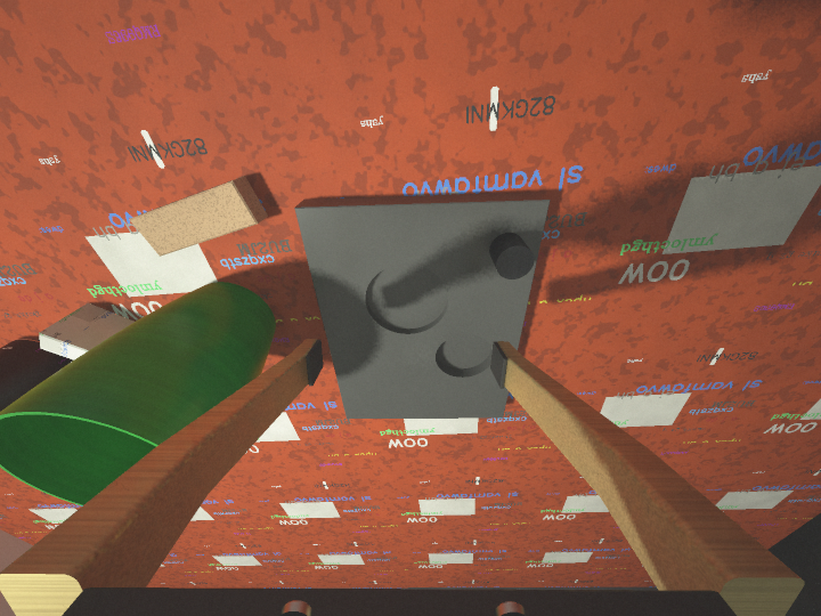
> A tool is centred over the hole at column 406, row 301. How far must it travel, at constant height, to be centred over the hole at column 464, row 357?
61 millimeters
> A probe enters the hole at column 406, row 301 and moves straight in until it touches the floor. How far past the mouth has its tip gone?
6 millimeters
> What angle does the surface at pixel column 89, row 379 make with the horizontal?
88 deg
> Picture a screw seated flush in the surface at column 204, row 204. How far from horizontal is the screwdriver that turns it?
90 deg
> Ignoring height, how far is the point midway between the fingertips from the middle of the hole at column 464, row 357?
58 millimeters
